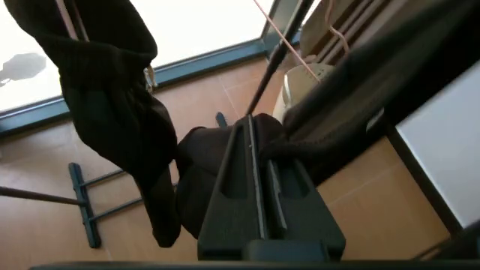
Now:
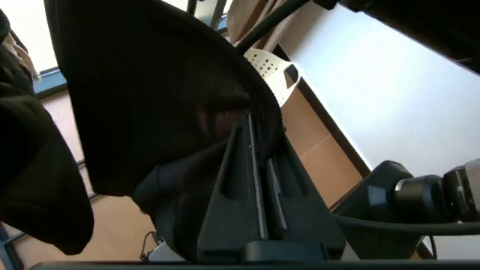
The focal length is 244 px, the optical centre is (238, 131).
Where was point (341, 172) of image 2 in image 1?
[411, 205]
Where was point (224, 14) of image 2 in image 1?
[300, 27]
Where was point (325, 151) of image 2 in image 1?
[394, 179]
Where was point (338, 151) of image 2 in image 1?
[410, 181]
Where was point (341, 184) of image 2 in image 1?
[410, 219]
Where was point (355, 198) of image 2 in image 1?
[457, 248]
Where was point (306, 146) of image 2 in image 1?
[372, 171]
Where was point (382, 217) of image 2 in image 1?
out of view
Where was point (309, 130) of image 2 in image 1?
[377, 155]
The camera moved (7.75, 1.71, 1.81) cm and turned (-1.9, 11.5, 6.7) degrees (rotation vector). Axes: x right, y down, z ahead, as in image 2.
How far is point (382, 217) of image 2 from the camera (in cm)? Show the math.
In image 1: out of view, so can't triangulate
Depth by eye ≈ 43.6 cm
